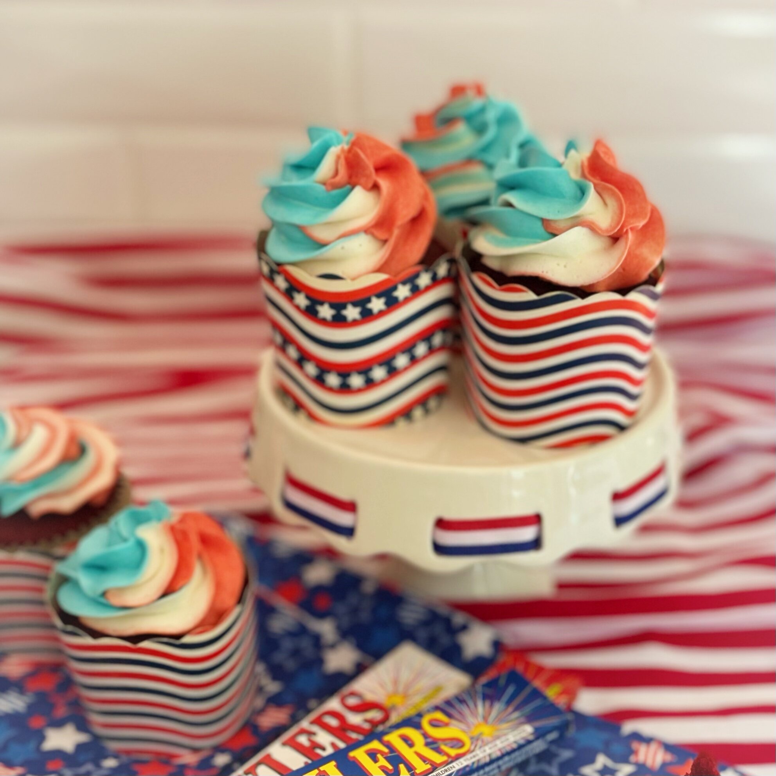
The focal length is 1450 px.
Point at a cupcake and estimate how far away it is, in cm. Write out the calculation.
Pixel: (561, 299)
Opposite edges: (547, 445), (575, 145)
Size in the image = sqrt((575 - 547)^2 + (445 - 145)^2) = 301 px
Real size: about 10.1 cm
Depth = focal length * real size / size in the image = 1450 * 10.1 / 301 = 48.7 cm
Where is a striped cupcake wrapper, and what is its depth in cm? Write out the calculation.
Pixel: (166, 684)
Opposite edges: (78, 690), (254, 677)
Size in the image = sqrt((254 - 78)^2 + (690 - 677)^2) = 176 px
Real size: about 5.9 cm
Depth = focal length * real size / size in the image = 1450 * 5.9 / 176 = 48.6 cm
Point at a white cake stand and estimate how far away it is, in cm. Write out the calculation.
Pixel: (461, 488)
Opposite edges: (251, 476), (673, 491)
Size in the image = sqrt((673 - 251)^2 + (491 - 476)^2) = 422 px
Real size: about 14.4 cm
Depth = focal length * real size / size in the image = 1450 * 14.4 / 422 = 49.5 cm
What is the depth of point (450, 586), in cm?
57.2
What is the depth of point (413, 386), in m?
0.51
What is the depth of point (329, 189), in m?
0.48
